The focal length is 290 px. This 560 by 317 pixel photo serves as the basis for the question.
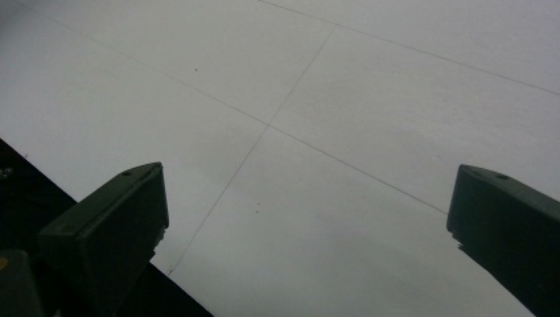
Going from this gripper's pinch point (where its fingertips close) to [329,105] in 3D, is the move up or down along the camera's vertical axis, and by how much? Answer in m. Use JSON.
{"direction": "up", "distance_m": 0.043}

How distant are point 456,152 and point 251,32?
16.5cm

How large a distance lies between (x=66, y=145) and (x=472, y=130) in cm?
27.5

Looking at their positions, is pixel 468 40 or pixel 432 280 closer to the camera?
pixel 432 280

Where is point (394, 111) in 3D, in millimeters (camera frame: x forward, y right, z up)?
(176, 71, 29)

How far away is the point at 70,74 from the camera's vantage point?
0.240 m

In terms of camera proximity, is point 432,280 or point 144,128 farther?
point 144,128

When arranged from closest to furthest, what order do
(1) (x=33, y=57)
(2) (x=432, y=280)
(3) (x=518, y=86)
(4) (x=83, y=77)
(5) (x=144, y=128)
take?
(2) (x=432, y=280) → (3) (x=518, y=86) → (5) (x=144, y=128) → (4) (x=83, y=77) → (1) (x=33, y=57)

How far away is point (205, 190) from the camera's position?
18.0 cm

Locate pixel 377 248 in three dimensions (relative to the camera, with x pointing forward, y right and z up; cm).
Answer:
(15.0, 5.2, -4.7)

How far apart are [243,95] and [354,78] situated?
76 millimetres

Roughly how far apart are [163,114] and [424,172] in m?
0.177

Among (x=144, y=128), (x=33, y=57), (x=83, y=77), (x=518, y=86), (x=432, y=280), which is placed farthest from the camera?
(x=33, y=57)

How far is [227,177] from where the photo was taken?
0.180m

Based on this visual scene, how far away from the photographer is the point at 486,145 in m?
0.159

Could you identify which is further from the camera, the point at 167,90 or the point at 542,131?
the point at 167,90

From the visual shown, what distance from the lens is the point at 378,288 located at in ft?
0.472

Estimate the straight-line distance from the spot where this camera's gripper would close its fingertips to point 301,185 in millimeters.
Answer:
58

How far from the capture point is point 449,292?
0.452 feet

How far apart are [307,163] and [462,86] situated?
0.106 metres

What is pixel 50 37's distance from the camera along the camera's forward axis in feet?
0.862

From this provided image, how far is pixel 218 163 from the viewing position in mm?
185

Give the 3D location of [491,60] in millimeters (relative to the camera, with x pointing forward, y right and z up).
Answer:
(176, 132, 62)

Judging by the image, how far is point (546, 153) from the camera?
0.152 meters

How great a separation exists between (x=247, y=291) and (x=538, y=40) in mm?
229

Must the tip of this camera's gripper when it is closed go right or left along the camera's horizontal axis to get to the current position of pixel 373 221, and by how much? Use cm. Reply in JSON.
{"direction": "right", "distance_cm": 4.2}

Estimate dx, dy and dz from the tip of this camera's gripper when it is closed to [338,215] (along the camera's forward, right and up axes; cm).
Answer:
(4.8, 2.4, -2.3)
